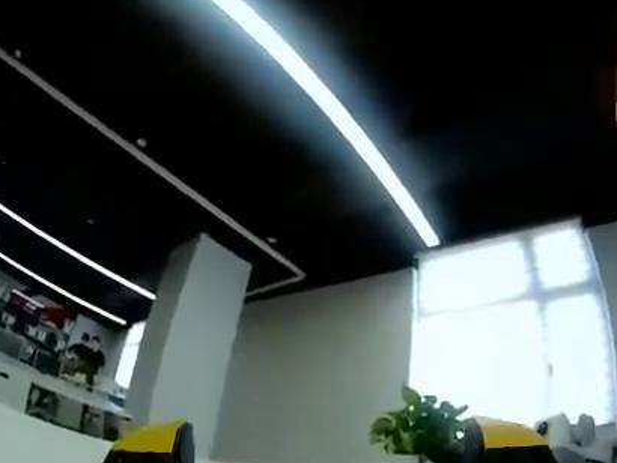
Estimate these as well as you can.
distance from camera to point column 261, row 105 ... 2.3 m
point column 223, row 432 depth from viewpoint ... 3.4 m
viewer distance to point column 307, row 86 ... 1.7 m
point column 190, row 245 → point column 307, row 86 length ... 2.6 m
